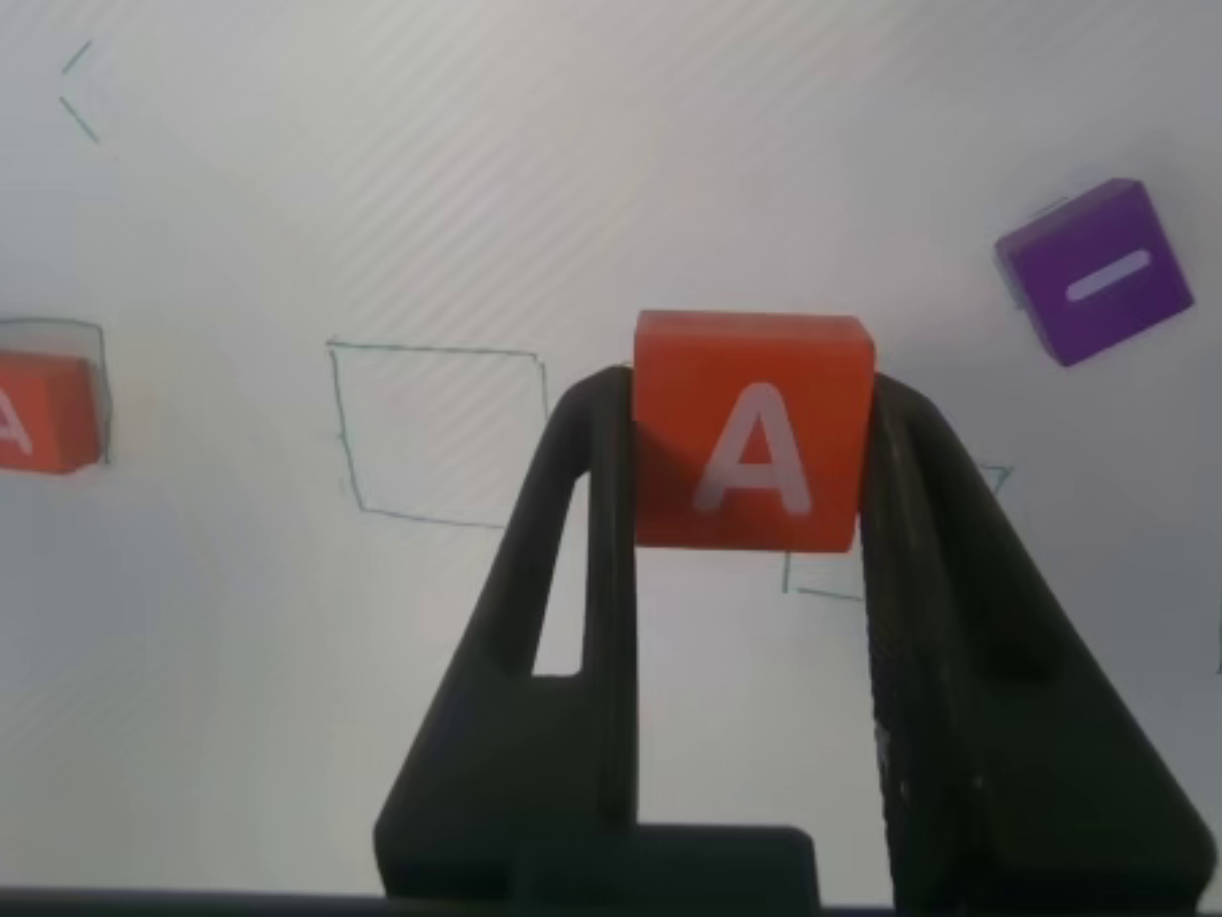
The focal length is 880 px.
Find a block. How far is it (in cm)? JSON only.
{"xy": [748, 378], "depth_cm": 11.0}
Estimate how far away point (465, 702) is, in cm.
7.5
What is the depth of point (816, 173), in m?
0.200
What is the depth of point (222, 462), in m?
0.242
